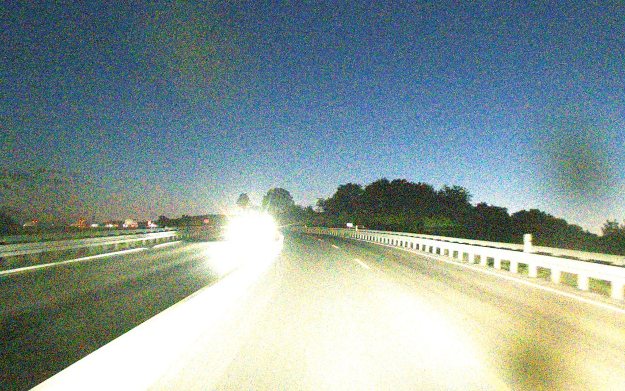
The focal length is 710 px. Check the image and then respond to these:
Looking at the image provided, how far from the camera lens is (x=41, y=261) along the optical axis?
23141 mm

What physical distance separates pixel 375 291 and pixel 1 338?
8.29 m

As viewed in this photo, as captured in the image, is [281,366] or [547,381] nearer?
[547,381]

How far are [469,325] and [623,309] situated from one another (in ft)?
12.4

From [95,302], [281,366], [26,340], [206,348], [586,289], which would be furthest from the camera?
[586,289]

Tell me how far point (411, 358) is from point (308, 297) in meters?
6.27

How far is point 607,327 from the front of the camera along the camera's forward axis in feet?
34.1

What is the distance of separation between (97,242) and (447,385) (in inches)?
937

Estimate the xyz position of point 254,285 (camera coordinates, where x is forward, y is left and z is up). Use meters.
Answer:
(16.72, 1.35, -2.01)

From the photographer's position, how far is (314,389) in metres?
6.49

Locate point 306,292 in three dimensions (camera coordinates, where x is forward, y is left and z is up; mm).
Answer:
(15133, 114, -1966)

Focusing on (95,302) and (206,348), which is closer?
(206,348)

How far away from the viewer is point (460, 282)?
17.9 meters

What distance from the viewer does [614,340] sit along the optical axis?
30.2 ft

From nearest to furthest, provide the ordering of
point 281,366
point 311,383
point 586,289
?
point 311,383, point 281,366, point 586,289

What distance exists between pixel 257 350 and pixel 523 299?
7548 mm

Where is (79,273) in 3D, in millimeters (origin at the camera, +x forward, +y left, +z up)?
(19714, 6322, -2026)

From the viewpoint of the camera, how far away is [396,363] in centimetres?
770

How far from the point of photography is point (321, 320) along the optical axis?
10.9 metres

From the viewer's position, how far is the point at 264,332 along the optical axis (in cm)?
971

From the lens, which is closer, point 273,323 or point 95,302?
point 273,323

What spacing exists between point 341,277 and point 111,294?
268 inches

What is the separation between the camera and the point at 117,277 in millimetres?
18505
